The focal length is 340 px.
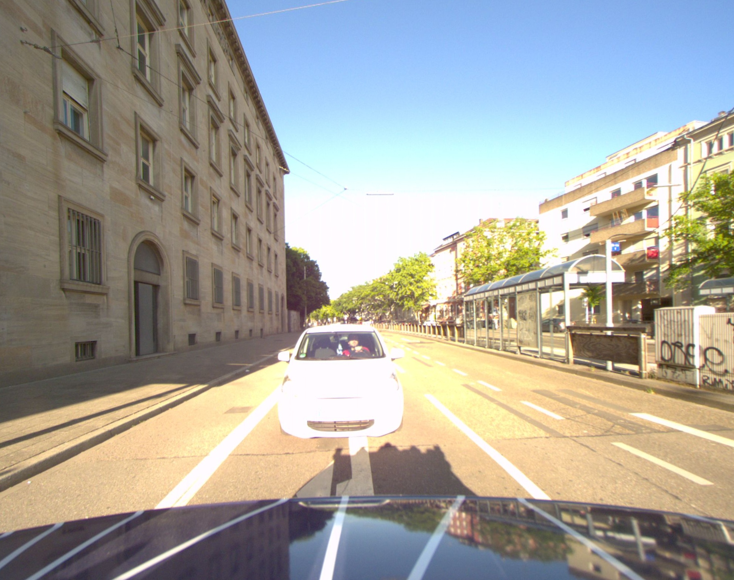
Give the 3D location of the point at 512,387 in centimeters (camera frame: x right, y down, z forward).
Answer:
(333, 226, 795)

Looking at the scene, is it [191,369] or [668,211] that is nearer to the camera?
[191,369]

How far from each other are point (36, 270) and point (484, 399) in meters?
10.6

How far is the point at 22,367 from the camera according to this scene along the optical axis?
7168 mm

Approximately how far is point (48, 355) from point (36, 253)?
250 cm

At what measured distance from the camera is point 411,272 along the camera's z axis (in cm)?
6516

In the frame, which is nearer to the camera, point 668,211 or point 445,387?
point 445,387

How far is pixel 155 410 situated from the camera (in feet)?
19.8

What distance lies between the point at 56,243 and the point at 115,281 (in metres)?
2.27

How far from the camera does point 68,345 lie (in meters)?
8.50

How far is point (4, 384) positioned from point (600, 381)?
43.0 ft

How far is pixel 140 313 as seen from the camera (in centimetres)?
1213

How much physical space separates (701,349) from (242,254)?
23.4 metres

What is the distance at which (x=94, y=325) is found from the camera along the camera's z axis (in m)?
9.47

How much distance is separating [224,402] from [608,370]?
29.4 ft

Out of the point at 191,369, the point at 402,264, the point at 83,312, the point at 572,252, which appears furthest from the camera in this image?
the point at 402,264

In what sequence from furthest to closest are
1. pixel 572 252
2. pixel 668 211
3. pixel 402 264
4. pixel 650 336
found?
pixel 402 264
pixel 572 252
pixel 668 211
pixel 650 336

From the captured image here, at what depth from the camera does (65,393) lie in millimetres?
7002

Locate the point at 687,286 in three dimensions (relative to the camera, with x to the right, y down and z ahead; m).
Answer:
(22.04, -0.10, 25.33)

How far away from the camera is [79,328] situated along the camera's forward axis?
8.95 m

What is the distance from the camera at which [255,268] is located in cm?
2718

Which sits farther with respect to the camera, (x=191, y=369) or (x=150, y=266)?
(x=150, y=266)

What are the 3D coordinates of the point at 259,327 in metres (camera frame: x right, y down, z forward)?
(-9.11, 3.14, 27.83)
